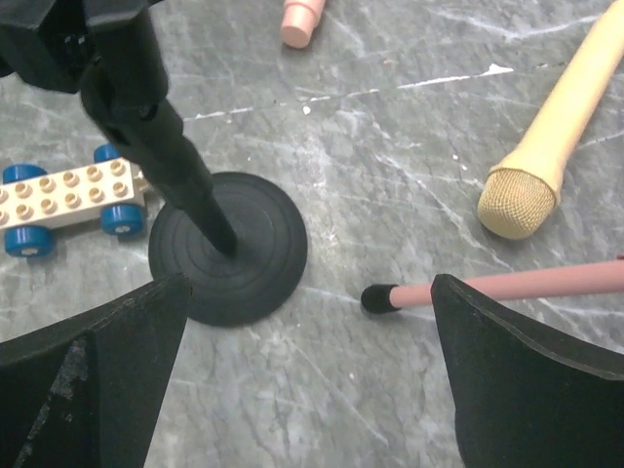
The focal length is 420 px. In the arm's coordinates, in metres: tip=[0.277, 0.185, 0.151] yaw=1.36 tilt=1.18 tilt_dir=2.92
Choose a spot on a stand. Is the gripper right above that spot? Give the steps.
Stand: at (79, 46)
Spot straight below the gripper: (312, 324)
Offset right in the picture ≈ -0.052 m
Offset up in the picture ≈ 0.042 m
Picture right, in the arm's axes = (cos(yaw), sin(yaw)) = (cos(1.36), sin(1.36)) = (0.209, 0.978)
Picture up, in the arm's axes = (-sin(yaw), cos(yaw)) = (-0.978, 0.209)
Move = offset right × picture right + offset up × picture up = -0.052 × (0.209, 0.978) + 0.042 × (-0.978, 0.209) = (-0.052, -0.042) m
Goal = tip + move = (0.277, 0.185) + (-0.052, -0.042) = (0.225, 0.143) m
Length of the move = √((-0.052)² + (-0.042)²) = 0.067 m
Lined up (within 0.02 m)? 0.067 ≥ 0.02, so no
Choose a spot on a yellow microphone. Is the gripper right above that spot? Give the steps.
Yellow microphone: at (521, 194)
Spot straight below the gripper: (312, 324)
Offset right in the picture ≈ 0.134 m
Offset up in the picture ≈ 0.078 m
Picture right, in the arm's axes = (cos(yaw), sin(yaw)) = (cos(1.36), sin(1.36)) = (0.209, 0.978)
Picture up, in the arm's axes = (-sin(yaw), cos(yaw)) = (-0.978, 0.209)
Move = offset right × picture right + offset up × picture up = 0.134 × (0.209, 0.978) + 0.078 × (-0.978, 0.209) = (-0.048, 0.147) m
Goal = tip + move = (0.277, 0.185) + (-0.048, 0.147) = (0.229, 0.332) m
Length of the move = √((-0.048)² + 0.147²) = 0.155 m
Lined up (within 0.02 m)? 0.155 ≥ 0.02, so no
